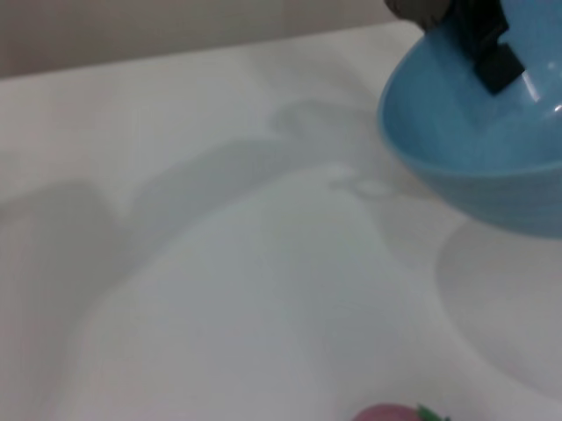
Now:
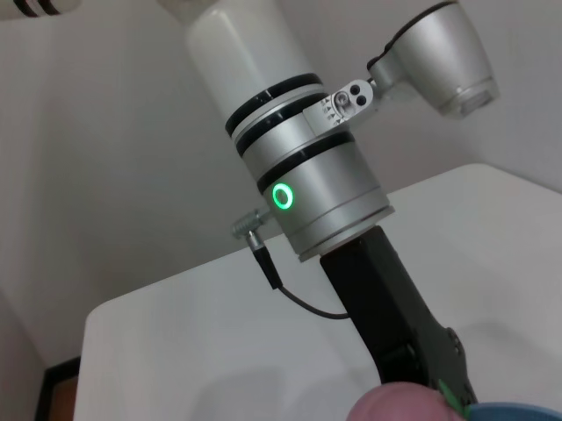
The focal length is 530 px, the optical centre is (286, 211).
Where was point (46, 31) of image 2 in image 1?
out of view
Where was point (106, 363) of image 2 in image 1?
out of view
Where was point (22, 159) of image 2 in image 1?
out of view
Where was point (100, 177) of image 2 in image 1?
out of view
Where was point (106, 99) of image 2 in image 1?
out of view
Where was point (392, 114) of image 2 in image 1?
out of view
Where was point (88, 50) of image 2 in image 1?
out of view
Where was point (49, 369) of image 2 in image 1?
out of view
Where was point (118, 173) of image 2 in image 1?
out of view
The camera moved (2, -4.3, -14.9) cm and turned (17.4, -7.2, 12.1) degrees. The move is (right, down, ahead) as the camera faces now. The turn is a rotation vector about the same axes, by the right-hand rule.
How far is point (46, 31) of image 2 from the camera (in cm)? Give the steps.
Same point in image 1: out of view, so can't triangulate
Depth ≈ 89.9 cm
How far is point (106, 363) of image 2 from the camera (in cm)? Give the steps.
Same point in image 1: out of view, so can't triangulate
Depth ≈ 58.4 cm
